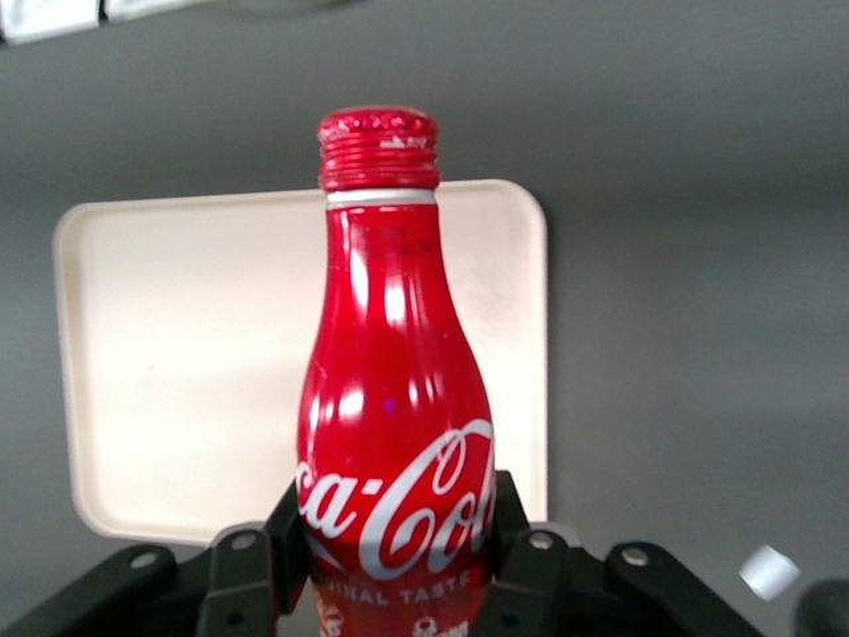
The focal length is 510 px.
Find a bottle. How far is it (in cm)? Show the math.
Location: (395, 474)
Edges: (307, 371), (478, 371)
Span in the image = 478 − 307 = 171 px
Actual span ≈ 3.8 cm
Distance from the camera = focal length × actual span ÷ span in the image = 510 × 3.8 ÷ 171 = 11.3 cm
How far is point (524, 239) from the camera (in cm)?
33.9
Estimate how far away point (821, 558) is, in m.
0.319
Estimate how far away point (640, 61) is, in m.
0.322
